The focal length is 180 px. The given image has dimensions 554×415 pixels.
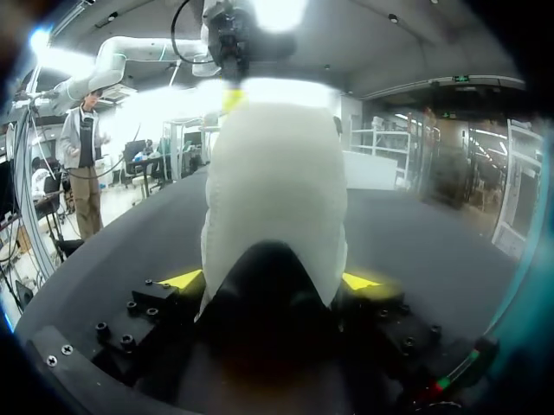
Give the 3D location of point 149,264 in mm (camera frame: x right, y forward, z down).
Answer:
(-115, 140, 52)

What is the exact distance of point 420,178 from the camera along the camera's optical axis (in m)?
2.473

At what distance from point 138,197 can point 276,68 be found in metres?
4.232

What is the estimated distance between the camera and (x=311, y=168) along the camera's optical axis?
2.84 inches

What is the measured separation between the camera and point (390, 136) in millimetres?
3085

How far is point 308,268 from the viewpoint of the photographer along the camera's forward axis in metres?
0.075

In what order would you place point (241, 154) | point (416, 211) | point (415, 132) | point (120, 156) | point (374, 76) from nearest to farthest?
1. point (241, 154)
2. point (416, 211)
3. point (415, 132)
4. point (374, 76)
5. point (120, 156)

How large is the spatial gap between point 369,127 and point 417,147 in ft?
7.180

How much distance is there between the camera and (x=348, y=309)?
7.3 cm

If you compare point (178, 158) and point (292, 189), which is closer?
point (292, 189)

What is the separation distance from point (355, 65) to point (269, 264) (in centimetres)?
485.8

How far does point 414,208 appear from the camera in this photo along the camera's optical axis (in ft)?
1.048

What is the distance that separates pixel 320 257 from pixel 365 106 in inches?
222.69

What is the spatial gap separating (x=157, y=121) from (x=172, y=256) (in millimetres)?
4770

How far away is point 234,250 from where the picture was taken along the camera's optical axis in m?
0.075

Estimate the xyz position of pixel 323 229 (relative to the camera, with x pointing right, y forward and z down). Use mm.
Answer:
(22, 76, 8)

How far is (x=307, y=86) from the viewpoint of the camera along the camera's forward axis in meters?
3.814

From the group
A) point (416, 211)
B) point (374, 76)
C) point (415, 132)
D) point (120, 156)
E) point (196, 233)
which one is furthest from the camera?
point (120, 156)

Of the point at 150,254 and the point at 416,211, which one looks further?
the point at 416,211

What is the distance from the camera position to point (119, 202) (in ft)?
8.436

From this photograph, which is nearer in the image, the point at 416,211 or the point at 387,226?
the point at 387,226

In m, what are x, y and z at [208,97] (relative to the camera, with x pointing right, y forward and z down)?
(-1.461, 3.472, -2.607)

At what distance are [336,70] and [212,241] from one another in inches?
204.51
